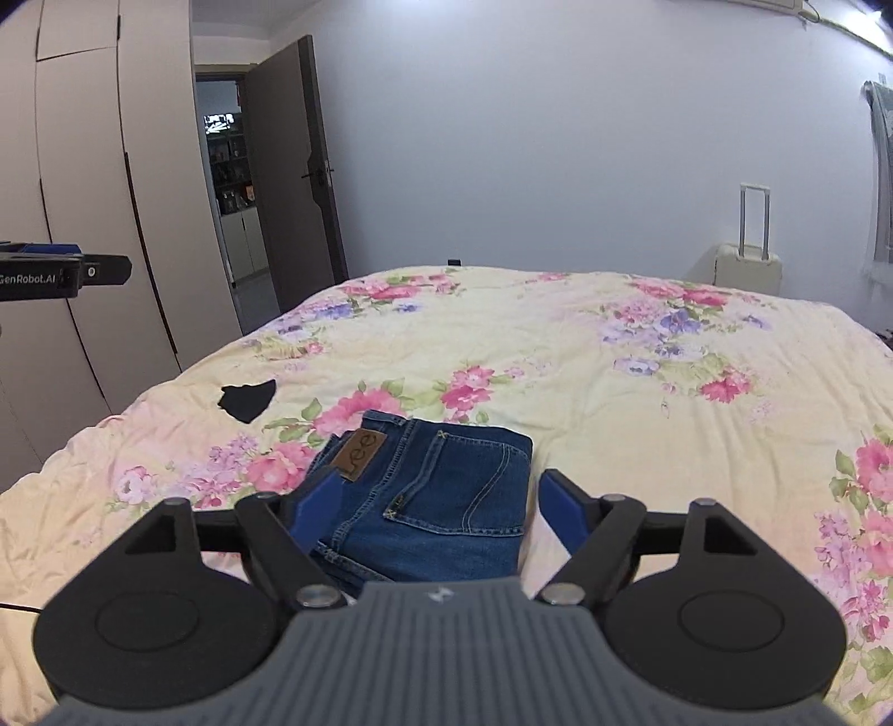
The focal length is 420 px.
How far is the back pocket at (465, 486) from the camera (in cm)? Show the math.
True size ≈ 12.2 cm
Endpoints: (416, 477), (526, 499)
Apparent size = √((526 - 416)² + (499 - 477)²) = 112 px
Distance from the camera = focal length × true size / apparent size = 420 × 12.2 / 112 = 45.8 cm
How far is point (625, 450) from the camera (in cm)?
48.9
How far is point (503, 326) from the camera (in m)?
0.861
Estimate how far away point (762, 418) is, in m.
0.472
